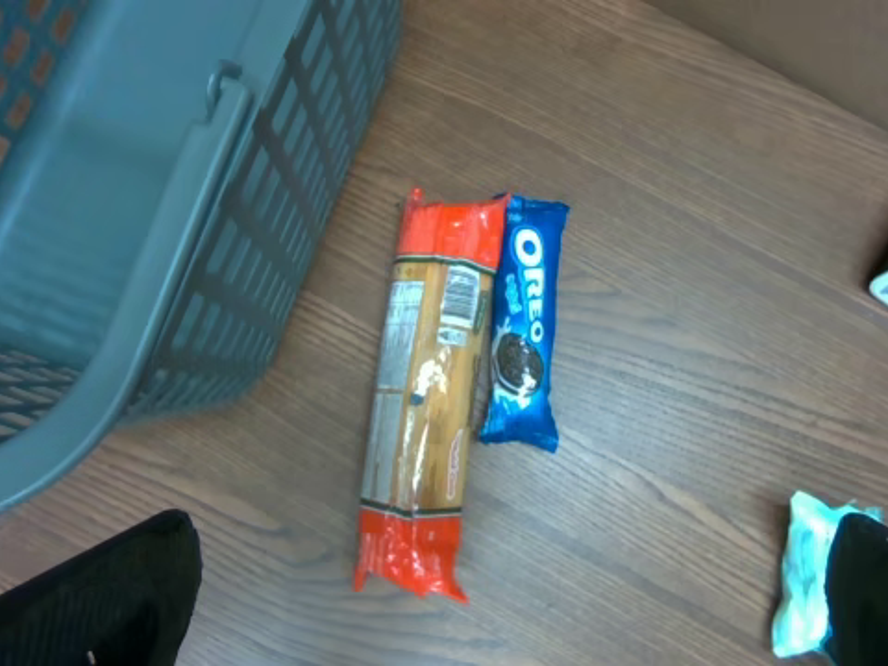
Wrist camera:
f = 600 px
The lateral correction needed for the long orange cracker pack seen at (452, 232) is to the left.
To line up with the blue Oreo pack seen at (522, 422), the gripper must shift right.
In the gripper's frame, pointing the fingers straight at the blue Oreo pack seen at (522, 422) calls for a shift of 12 mm right and 180 mm down.
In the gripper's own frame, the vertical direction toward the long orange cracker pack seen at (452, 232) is down.
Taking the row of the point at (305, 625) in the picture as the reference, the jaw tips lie above it.
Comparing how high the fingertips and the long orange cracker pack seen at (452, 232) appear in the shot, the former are lower.
